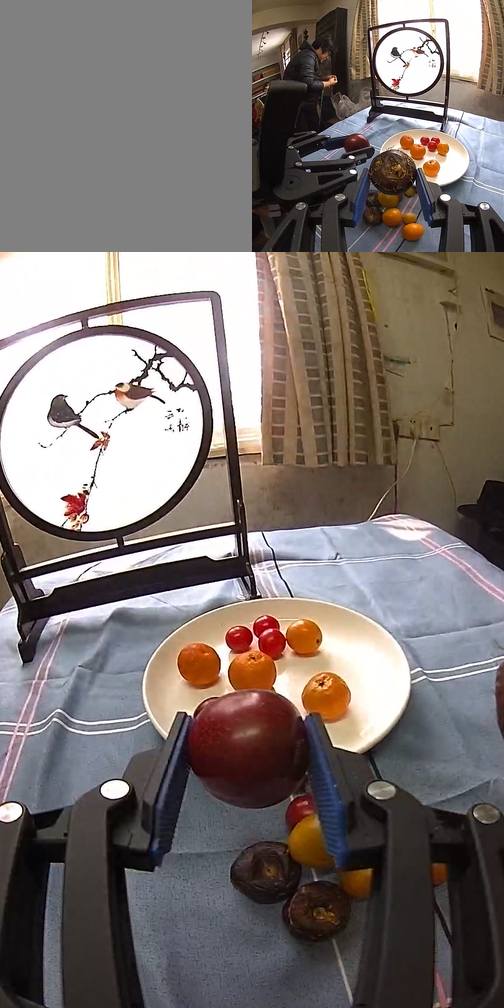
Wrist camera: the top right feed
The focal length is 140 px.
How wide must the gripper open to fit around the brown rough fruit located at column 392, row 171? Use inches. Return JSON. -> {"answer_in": 1.5}
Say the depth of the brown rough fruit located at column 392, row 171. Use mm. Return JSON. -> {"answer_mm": 106}
